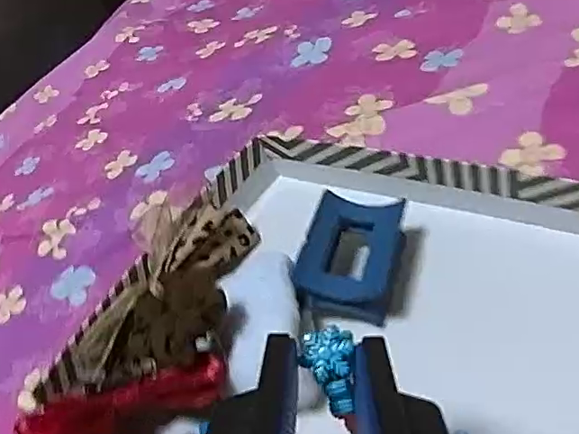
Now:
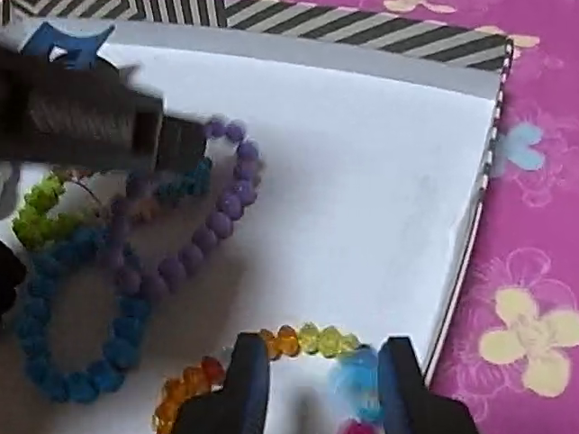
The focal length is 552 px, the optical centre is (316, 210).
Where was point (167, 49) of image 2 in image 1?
[450, 209]
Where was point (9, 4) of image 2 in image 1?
[259, 145]
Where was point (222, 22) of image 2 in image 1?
[513, 194]
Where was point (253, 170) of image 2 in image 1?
hidden
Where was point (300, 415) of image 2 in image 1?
out of view
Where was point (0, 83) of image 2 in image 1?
moved
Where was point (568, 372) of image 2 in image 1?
out of view
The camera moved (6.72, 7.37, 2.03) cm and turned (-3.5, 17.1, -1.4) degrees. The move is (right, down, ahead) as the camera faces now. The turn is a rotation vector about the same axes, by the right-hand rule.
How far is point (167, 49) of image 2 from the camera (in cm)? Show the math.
Same point in image 1: (450, 209)
Lens distortion: too large to triangulate
Depth ≈ 30.0 cm
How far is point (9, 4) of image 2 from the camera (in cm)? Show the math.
Same point in image 1: (259, 145)
Lens distortion: too large to triangulate
Depth ≈ 31.9 cm
